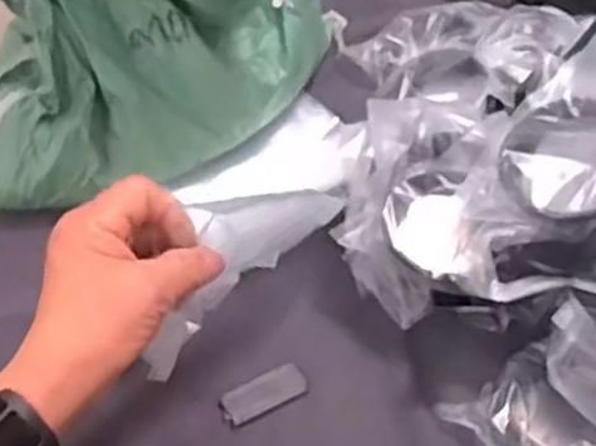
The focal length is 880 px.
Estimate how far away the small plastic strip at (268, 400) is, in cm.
50.2
